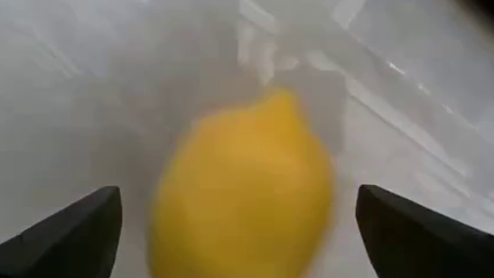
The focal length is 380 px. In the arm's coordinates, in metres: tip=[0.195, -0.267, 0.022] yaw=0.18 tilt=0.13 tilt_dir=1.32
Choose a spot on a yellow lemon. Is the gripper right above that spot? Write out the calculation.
Yellow lemon: pixel (242, 207)
Spot straight below the gripper: (237, 200)
Error right in the image ≈ 0.002 m
Error up in the image ≈ -0.002 m
Image right, in the arm's axes = (cos(yaw), sin(yaw)) = (cos(0.18), sin(0.18)) = (0.984, 0.179)
Image up, in the arm's axes = (-sin(yaw), cos(yaw)) = (-0.179, 0.984)
Move = error right · image right + error up · image up = 0.002 · (0.984, 0.179) + (-0.002) · (-0.179, 0.984) = (0.002, -0.002) m
Target = tip + move = (0.195, -0.267) + (0.002, -0.002) = (0.197, -0.269) m
Distance to move = √(0.002² + (-0.002)²) = 0.003 m
Lined up (within 0.02 m)? 0.003 < 0.02, so yes
